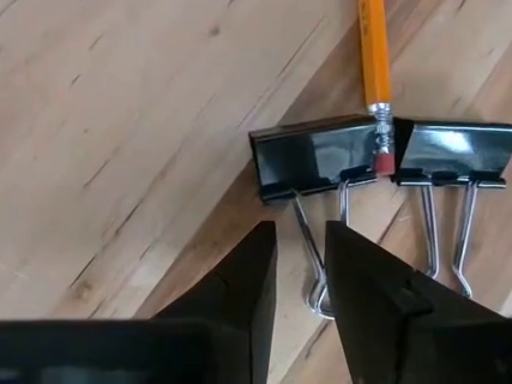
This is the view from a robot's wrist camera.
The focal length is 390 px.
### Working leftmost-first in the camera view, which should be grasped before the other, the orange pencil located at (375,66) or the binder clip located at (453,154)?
The orange pencil.

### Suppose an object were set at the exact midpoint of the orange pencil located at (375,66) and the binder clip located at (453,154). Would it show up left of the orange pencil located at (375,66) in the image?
No.

